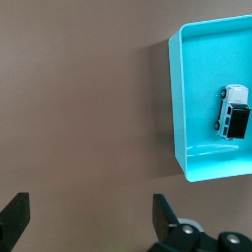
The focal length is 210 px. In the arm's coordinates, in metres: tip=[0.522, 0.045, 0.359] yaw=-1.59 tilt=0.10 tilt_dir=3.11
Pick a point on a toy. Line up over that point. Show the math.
Toy: at (232, 113)
Going straight down, the gripper lands at: (101, 115)
Error right in the picture: about 0.297 m
Error up in the picture: about 0.012 m
Picture right, in the arm's axes = (cos(yaw), sin(yaw)) = (cos(-1.59), sin(-1.59)) = (-0.019, -1.000)
Picture up, in the arm's axes = (-sin(yaw), cos(yaw)) = (1.000, -0.019)
Move = error right * picture right + error up * picture up = 0.297 * (-0.019, -1.000) + 0.012 * (1.000, -0.019) = (0.006, -0.297) m
New position = tip + move = (0.522, 0.045) + (0.006, -0.297) = (0.528, -0.252) m
Distance to move = sqrt(0.006^2 + (-0.297)^2) = 0.297 m
Lined up to begin with (within 0.02 m)? 0.297 >= 0.02, so no
